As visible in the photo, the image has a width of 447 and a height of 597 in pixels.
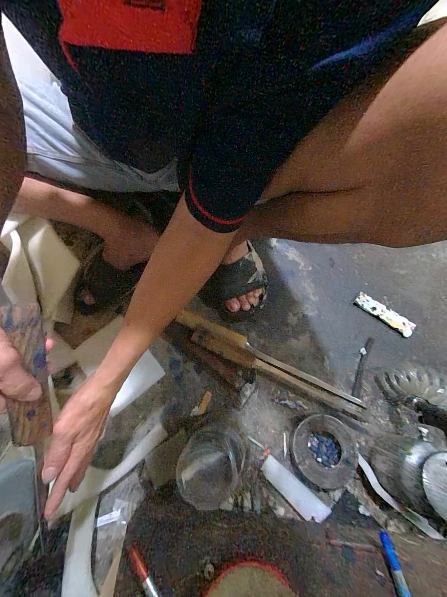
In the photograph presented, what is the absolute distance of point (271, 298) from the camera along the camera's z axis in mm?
565

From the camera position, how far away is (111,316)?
21.30 inches

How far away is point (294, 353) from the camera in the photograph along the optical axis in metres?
0.520

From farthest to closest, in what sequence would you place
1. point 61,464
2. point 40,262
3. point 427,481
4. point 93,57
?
point 40,262, point 427,481, point 61,464, point 93,57

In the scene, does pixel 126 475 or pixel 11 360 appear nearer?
pixel 11 360

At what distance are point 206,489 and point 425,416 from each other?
380mm

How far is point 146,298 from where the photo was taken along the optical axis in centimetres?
30.5

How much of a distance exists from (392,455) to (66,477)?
1.590ft

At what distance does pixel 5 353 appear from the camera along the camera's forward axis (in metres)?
0.229

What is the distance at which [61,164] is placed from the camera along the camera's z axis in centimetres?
41.1

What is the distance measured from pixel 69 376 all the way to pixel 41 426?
246 mm

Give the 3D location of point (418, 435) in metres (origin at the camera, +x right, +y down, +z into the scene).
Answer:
(0.376, 0.264, 0.463)

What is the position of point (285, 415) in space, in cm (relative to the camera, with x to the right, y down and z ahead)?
(12.2, 22.9, 47.1)

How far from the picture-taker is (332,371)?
496mm

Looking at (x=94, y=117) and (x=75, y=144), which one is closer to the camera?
(x=94, y=117)

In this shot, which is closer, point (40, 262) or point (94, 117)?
point (94, 117)

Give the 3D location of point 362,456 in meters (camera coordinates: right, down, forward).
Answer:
(0.248, 0.283, 0.430)

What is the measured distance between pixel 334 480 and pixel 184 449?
269mm

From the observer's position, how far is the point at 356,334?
530 millimetres

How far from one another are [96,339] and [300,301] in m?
0.468

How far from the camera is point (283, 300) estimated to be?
0.567 metres

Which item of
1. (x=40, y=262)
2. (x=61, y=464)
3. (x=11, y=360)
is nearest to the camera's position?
(x=11, y=360)

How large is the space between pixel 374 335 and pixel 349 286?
121mm
